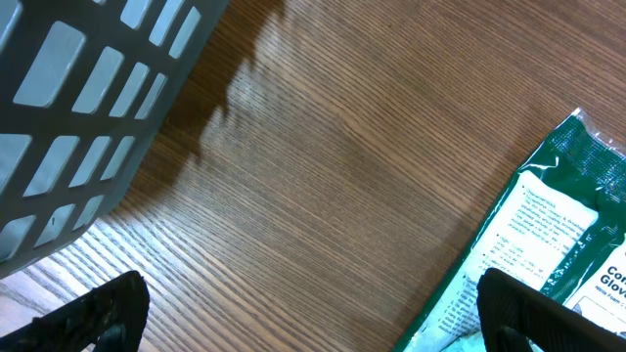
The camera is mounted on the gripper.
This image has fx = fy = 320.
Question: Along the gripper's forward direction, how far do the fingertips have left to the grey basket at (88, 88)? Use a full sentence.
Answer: Projected onto the approach axis, the distance from the fingertips to the grey basket at (88, 88) comes to 6.1 centimetres.

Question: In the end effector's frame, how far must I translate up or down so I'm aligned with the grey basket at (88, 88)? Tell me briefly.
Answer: It's 4.8 centimetres up.

